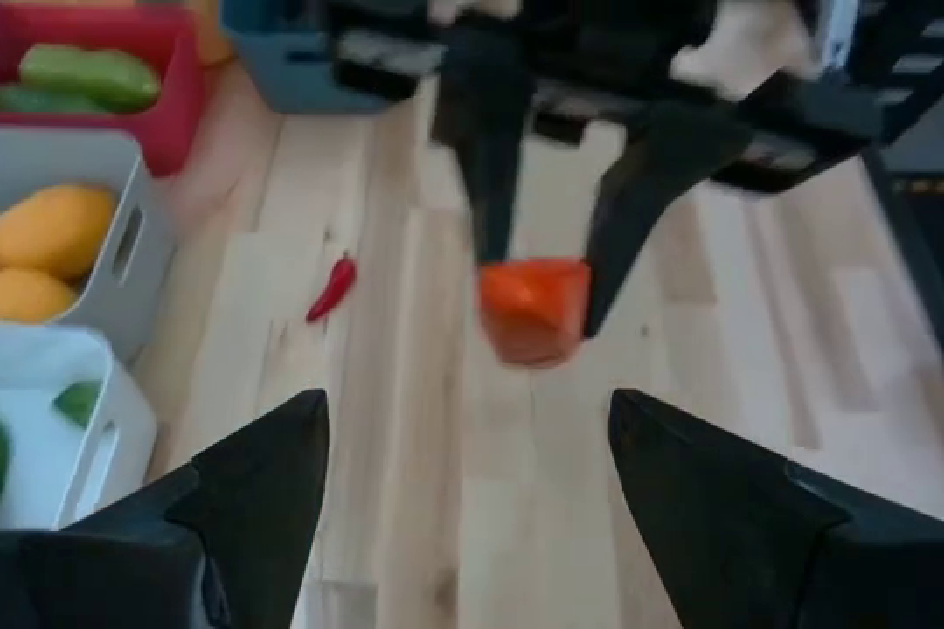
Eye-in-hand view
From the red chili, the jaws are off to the right as seen in the photo.
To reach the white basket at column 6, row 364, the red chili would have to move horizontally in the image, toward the left.
